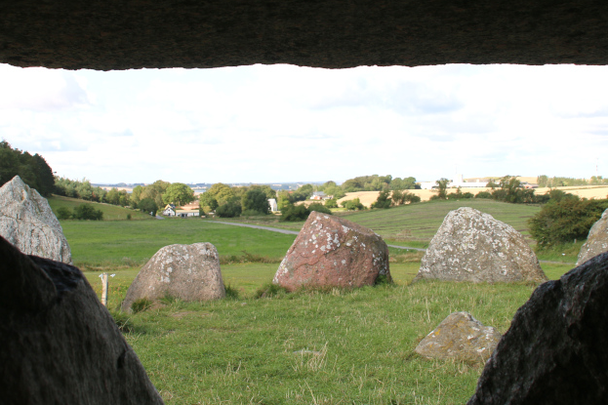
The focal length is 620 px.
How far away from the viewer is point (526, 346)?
2.72 meters

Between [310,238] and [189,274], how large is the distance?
2.90 meters

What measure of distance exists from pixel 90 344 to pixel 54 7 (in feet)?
4.25

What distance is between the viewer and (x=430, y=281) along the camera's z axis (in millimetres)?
14777

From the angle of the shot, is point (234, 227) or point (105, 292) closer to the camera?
point (105, 292)

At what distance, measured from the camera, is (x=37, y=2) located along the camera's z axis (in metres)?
2.33

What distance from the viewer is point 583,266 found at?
8.66 ft

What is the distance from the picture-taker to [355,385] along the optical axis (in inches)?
254

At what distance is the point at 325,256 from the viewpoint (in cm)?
1367

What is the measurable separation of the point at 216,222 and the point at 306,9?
51711mm

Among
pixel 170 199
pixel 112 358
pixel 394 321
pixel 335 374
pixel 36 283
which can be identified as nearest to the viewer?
pixel 36 283

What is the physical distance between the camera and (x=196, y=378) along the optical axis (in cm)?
685

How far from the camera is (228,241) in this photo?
3698 cm

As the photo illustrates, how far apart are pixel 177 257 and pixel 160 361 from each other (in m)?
5.23

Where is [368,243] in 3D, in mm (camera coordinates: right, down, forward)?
(1436, 911, 13911)

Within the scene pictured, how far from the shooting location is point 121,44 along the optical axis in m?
2.88

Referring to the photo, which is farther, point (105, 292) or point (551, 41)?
point (105, 292)

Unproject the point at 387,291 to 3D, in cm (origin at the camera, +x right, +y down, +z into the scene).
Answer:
(174, 184, 1300)

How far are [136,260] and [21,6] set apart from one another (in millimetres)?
23682

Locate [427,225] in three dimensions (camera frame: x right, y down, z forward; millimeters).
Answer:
(8146, 1530, 41001)

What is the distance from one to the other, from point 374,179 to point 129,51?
248ft

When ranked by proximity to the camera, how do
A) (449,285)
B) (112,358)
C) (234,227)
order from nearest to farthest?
(112,358) → (449,285) → (234,227)

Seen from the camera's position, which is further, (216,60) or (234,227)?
(234,227)
